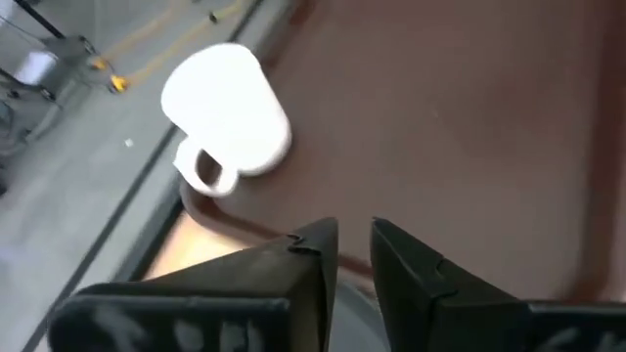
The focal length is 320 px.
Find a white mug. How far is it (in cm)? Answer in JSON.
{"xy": [220, 104], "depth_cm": 24.2}
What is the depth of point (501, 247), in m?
0.221
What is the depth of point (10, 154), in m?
2.319
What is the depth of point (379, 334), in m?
0.204
